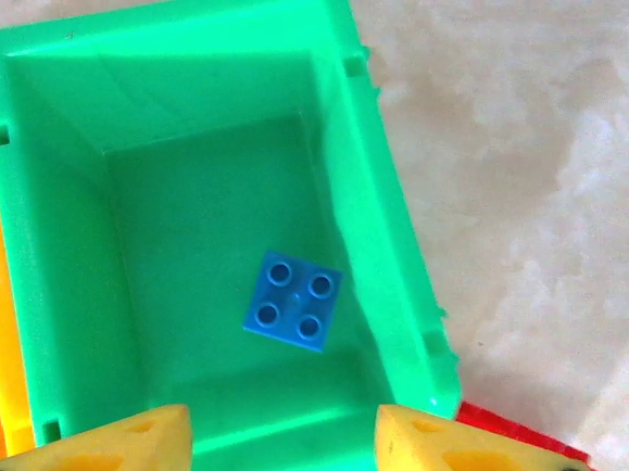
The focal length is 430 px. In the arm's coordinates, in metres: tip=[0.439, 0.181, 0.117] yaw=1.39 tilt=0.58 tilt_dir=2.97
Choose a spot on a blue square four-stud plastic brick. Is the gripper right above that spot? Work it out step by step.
Blue square four-stud plastic brick: at (292, 301)
Spot straight below the gripper: (284, 371)
Offset right in the picture ≈ 0.004 m
Offset up in the picture ≈ 0.030 m
Picture right, in the arm's axes = (cos(yaw), sin(yaw)) = (cos(1.39), sin(1.39)) = (0.180, 0.984)
Picture up, in the arm's axes = (-sin(yaw), cos(yaw)) = (-0.984, 0.180)
Move = offset right · picture right + offset up · picture up = 0.004 · (0.180, 0.984) + 0.030 · (-0.984, 0.180) = (-0.029, 0.009) m
Goal = tip + move = (0.439, 0.181) + (-0.029, 0.009) = (0.410, 0.190) m
Distance to move = √((-0.029)² + 0.009²) = 0.030 m
Lined up (within 0.02 m)? 0.030 ≥ 0.02, so no
